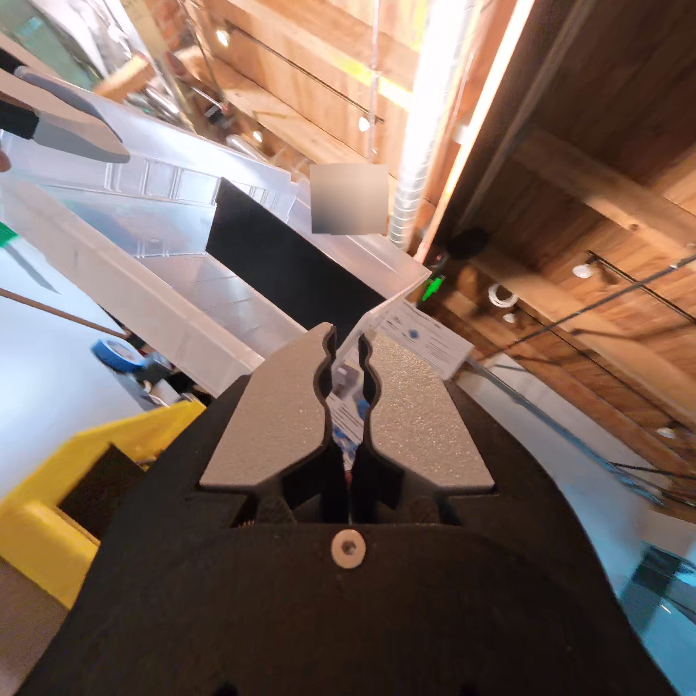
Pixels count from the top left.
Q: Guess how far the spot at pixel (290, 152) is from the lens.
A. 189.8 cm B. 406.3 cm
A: B.
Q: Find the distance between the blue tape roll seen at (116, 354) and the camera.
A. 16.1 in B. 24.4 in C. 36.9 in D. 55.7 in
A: B.
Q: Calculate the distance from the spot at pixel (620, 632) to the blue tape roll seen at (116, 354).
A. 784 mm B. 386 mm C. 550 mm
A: A.
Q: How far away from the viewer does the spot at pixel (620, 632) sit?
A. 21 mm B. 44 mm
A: B.
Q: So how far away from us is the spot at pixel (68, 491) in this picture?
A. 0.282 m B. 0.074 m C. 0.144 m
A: A.
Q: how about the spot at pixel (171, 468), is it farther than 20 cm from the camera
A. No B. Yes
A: A.
